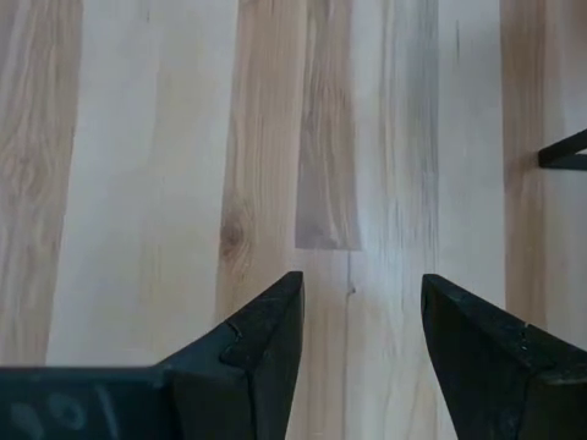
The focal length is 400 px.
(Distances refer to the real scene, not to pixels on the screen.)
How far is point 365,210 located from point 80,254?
16.8 cm

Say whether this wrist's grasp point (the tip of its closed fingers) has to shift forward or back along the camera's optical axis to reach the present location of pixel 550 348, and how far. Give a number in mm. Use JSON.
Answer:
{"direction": "back", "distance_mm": 47}

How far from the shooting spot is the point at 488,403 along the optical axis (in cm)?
6.8

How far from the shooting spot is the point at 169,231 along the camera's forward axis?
0.784ft

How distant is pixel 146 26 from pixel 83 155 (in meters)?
0.091

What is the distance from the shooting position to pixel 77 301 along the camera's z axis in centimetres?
23.2

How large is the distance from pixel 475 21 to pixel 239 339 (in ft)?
0.935

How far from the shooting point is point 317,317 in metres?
0.233

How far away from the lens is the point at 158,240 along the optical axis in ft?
0.781

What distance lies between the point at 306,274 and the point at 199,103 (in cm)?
12.4

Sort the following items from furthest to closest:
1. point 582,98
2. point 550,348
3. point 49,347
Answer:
1. point 582,98
2. point 49,347
3. point 550,348

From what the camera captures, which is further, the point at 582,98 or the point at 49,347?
the point at 582,98

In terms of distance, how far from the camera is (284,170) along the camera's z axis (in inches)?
9.67

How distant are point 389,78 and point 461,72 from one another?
51 millimetres

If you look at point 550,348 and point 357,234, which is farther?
point 357,234

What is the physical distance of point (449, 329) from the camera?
0.273 feet

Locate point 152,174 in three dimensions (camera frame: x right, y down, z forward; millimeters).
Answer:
(-83, -27, 244)

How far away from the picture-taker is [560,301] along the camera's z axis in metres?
0.237

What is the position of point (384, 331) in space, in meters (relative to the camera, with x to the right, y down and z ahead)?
(0.055, 0.067, 0.232)

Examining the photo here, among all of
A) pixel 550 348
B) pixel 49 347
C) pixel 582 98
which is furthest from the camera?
pixel 582 98

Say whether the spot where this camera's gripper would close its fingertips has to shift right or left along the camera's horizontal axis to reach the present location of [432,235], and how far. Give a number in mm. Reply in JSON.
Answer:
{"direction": "right", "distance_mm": 67}

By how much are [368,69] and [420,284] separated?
0.143 m

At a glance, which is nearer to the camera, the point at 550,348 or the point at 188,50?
the point at 550,348

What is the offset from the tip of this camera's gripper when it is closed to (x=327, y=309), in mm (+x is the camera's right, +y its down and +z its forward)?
(0, 34, 126)

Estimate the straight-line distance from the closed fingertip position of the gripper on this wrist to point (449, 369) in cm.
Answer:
3.0

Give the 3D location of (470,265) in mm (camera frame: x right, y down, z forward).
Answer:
(111, 29, 239)

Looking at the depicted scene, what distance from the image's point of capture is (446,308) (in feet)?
0.276
